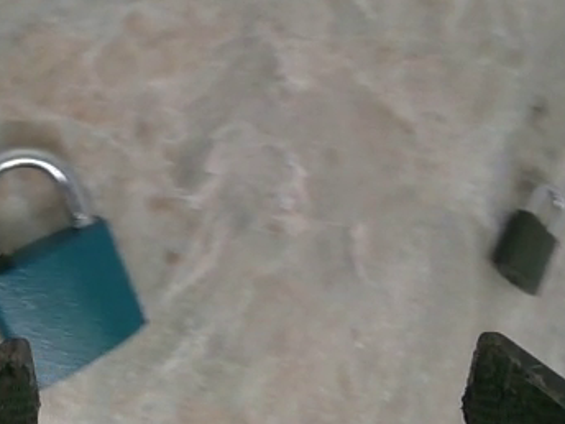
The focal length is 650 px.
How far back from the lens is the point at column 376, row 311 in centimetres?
26.2

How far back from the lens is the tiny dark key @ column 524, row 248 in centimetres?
30.0

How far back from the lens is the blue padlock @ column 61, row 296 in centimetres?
16.9

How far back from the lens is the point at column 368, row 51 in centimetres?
23.9

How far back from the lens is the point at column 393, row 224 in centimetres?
26.0

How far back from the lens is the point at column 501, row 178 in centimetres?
29.9

